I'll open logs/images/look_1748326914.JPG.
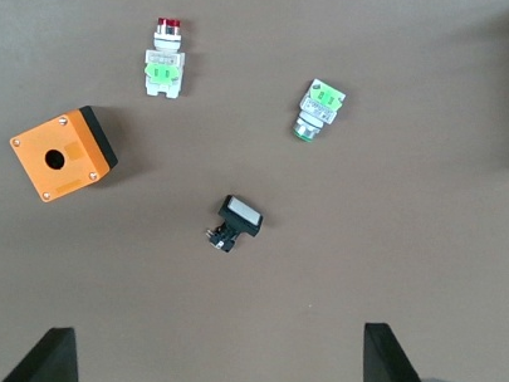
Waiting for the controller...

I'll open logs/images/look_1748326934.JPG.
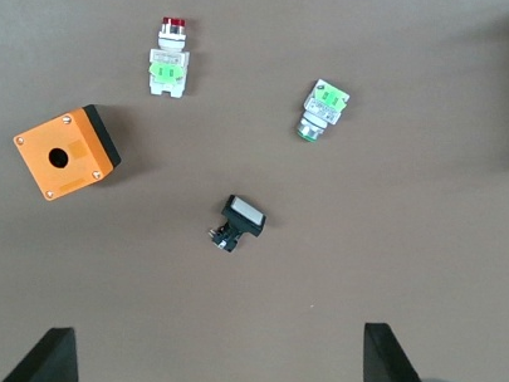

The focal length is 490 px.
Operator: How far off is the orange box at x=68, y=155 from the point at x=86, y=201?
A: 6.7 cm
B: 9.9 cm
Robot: B
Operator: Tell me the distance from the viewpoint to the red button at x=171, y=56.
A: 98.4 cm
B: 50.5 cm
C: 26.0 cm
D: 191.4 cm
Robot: B
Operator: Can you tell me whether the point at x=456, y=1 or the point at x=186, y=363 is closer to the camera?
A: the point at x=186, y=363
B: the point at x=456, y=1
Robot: B
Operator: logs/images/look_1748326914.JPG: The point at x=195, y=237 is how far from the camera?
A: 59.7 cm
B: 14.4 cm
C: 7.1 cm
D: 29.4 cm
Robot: A
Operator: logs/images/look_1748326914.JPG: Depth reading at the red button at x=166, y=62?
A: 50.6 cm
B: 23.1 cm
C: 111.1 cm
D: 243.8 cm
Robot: A
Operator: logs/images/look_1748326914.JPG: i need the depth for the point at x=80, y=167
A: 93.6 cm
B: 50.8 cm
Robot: B
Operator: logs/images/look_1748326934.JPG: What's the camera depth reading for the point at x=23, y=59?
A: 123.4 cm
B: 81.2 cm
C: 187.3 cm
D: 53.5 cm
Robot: D
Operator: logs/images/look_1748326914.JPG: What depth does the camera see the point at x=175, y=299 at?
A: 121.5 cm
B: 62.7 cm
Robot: B
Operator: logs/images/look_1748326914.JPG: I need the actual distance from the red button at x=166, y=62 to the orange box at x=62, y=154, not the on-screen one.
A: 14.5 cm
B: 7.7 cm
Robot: A
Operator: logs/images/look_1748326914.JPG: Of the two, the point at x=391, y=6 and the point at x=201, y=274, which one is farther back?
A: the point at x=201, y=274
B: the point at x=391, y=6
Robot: A
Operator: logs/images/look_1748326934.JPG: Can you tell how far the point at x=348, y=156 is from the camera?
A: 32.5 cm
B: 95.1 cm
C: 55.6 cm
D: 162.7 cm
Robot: C
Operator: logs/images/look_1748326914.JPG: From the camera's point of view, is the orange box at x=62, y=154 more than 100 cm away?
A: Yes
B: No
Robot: B
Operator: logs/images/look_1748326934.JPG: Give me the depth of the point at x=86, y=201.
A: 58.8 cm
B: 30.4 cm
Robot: A
